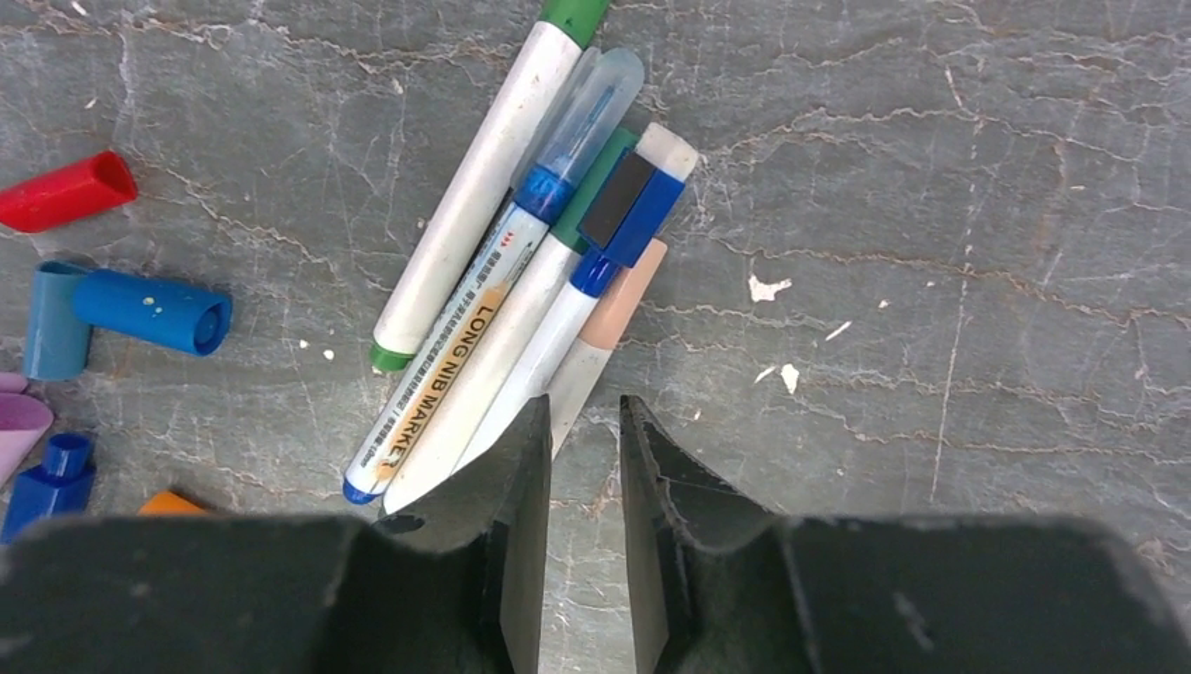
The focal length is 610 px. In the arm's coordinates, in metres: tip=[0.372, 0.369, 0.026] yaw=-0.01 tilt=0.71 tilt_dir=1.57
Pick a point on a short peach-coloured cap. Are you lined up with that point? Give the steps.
Short peach-coloured cap: at (606, 323)
Where the gripper would land if lowered straight down: (586, 396)
Offset right in the picture ≈ 0.005 m
Offset up in the picture ≈ 0.020 m
Picture right, in the arm's axes = (cos(yaw), sin(yaw)) = (cos(-0.01), sin(-0.01)) = (1.000, -0.010)
Picture up, in the arm's axes = (-sin(yaw), cos(yaw)) = (0.010, 1.000)
Move = offset right × picture right + offset up × picture up = 0.005 × (1.000, -0.010) + 0.020 × (0.010, 1.000) = (0.005, 0.020) m
New position = tip + move = (0.372, 0.369) + (0.005, 0.020) = (0.377, 0.389) m
Distance to move = √(0.005² + 0.020²) = 0.021 m
Lined up (within 0.02 m)? 0.021 ≥ 0.02, so no
